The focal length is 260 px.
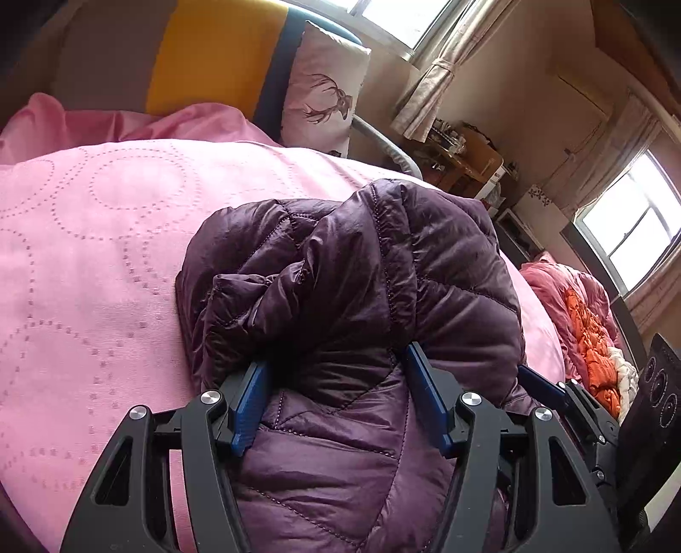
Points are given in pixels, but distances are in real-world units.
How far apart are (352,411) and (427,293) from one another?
64 millimetres

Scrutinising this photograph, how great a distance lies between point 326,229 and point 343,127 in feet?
2.942

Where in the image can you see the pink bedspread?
(85,238)

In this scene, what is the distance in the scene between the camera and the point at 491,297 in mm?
131

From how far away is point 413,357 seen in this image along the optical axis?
105mm

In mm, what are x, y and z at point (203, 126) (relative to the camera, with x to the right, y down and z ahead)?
(-360, -424, 535)

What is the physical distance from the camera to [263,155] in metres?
0.286

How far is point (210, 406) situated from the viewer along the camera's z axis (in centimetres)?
7.0

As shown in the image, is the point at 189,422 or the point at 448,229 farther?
the point at 448,229

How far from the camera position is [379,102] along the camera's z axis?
4.007 feet

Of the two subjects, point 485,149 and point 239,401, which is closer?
point 239,401

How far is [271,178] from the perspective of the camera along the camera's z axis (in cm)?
26.3

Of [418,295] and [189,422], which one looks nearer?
[189,422]

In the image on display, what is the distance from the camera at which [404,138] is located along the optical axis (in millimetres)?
1503

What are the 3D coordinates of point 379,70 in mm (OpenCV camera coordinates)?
(207, -1161, 1058)

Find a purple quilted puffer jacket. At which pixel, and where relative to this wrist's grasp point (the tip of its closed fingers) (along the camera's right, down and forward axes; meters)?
(383,264), offset (0.020, -0.045, -0.011)

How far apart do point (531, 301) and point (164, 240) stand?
58.0cm

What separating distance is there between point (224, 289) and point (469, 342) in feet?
0.376

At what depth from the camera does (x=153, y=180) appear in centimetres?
18.0
